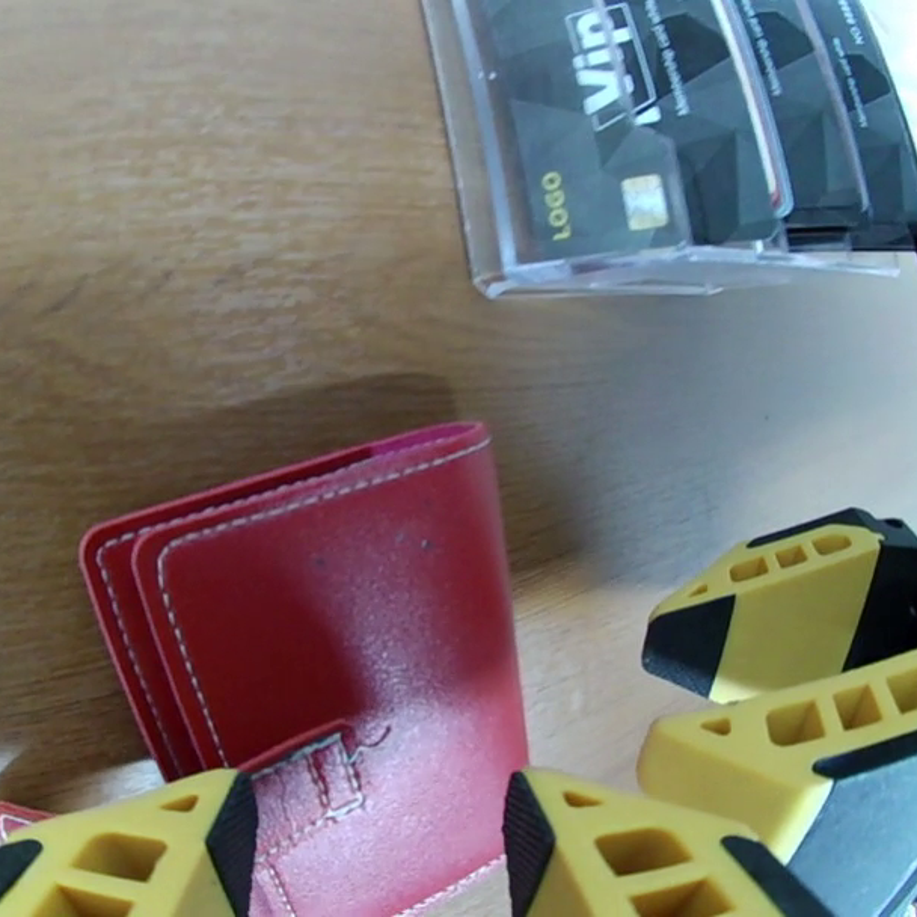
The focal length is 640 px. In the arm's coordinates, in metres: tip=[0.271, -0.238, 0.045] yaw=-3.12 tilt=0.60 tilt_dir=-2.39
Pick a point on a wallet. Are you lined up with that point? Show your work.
Wallet: pixel (306, 622)
Where the gripper would land if lowered straight down: (359, 738)
Error right in the image ≈ -0.009 m
Error up in the image ≈ 0.023 m
Image right, in the arm's axes = (cos(yaw), sin(yaw)) = (cos(-3.12), sin(-3.12)) = (-1.000, -0.022)
Image up, in the arm's axes = (-sin(yaw), cos(yaw)) = (0.022, -1.000)
Move = error right · image right + error up · image up = -0.009 · (-1.000, -0.022) + 0.023 · (0.022, -1.000) = (0.010, -0.023) m
Goal = tip + move = (0.271, -0.238) + (0.010, -0.023) = (0.281, -0.261) m
Distance to move = √(0.010² + (-0.023)²) = 0.025 m
Lined up (within 0.02 m)? 0.025 ≥ 0.02, so no
